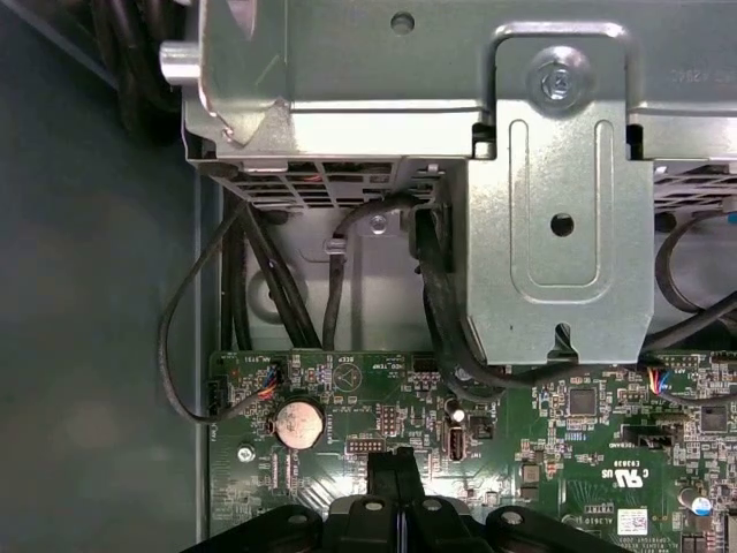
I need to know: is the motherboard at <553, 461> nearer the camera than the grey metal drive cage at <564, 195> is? No.
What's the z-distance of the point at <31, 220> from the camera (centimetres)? 9.6 centimetres.
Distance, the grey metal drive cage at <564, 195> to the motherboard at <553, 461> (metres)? 0.133 metres.
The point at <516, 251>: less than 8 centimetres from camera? No.
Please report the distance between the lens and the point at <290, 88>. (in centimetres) 11.6 centimetres.
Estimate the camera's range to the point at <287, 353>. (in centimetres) 19.8 centimetres.
